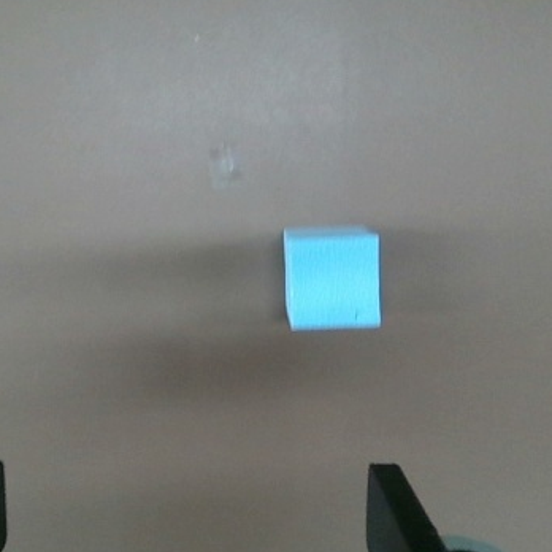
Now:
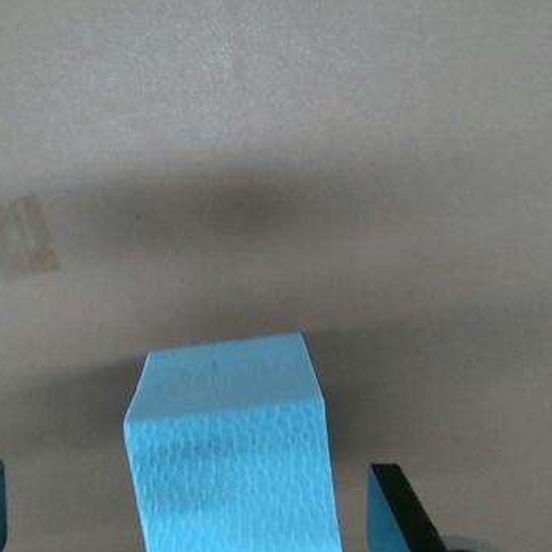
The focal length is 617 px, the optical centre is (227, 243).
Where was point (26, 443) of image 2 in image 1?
[213, 273]
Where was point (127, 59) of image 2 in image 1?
[291, 80]
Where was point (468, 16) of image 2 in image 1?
[457, 74]
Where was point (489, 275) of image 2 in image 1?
[460, 203]
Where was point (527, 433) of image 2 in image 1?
[475, 291]
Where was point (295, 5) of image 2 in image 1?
[374, 62]
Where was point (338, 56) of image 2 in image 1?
[392, 88]
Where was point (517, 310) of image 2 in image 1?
[473, 223]
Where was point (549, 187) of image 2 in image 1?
[492, 161]
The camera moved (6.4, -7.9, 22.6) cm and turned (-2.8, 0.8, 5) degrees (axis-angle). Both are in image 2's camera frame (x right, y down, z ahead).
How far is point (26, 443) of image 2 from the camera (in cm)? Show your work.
Same point in image 1: (213, 273)
Lens distortion: small
Corrected for the turn = (213, 273) rotated by (2.8, -0.8, -5) degrees = (206, 244)
Shift in y = 244 − 443 = -199 px
Pixels from centre = 244 − 243 = 1 px
Depth = (focal length × move down − pixels from centre × move ahead) ÷ shift = (617 × (-7.9) − 1 × 22.6) ÷ (-199) = (-4874.3 − 22.6) ÷ (-199) = -4896.9 ÷ (-199) = 24.6 cm
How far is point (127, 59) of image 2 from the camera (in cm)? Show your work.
Same point in image 1: (291, 80)
Lens distortion: small
Corrected for the turn = (291, 80) rotated by (2.8, -0.8, -5) degrees = (267, 43)
Shift in x = 267 − 127 = 140 px
Pixels from centre = 267 − 227 = 40 px
Depth = (focal length × move right − pixels from centre × move ahead) ÷ shift = (617 × 6.4 − 40 × 22.6) ÷ 140 = (3948.8 − 904) ÷ 140 = 3044.8 ÷ 140 = 21.7 cm
